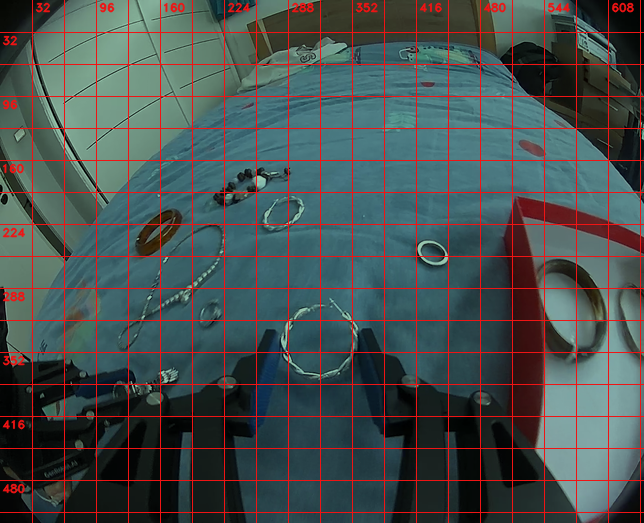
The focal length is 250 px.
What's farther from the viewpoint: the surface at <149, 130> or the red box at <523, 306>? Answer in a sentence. Ranking the surface at <149, 130> and the red box at <523, 306> by depth, the farther comes out as the surface at <149, 130>.
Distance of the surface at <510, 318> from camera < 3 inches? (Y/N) N.
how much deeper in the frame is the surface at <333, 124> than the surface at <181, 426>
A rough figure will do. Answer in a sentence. The surface at <333, 124> sits deeper in the scene than the surface at <181, 426>, by 11 inches.
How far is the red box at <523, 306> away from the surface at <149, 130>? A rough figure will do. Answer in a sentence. The segment joining the red box at <523, 306> and the surface at <149, 130> has a length of 59 inches.
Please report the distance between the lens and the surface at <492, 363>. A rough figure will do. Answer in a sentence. The camera sees the surface at <492, 363> at a depth of 4 inches.
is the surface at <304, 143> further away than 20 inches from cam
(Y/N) N.
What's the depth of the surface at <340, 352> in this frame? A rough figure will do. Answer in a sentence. From the viewpoint of this photo, the surface at <340, 352> is 5 inches away.
